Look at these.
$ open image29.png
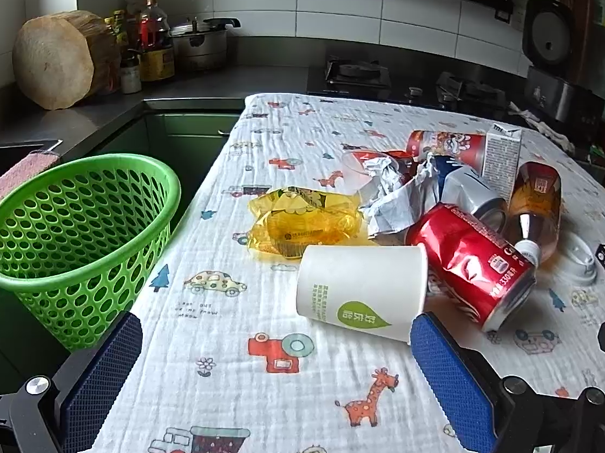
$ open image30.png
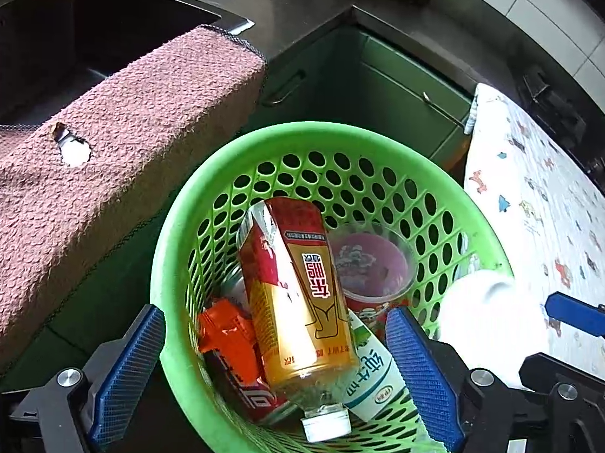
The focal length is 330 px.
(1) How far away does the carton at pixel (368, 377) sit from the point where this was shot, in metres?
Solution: 0.267
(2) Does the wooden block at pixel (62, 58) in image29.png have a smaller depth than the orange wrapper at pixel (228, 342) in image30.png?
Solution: No.
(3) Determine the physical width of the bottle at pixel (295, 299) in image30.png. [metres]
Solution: 0.064
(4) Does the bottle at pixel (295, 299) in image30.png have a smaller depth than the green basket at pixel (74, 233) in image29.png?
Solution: Yes.
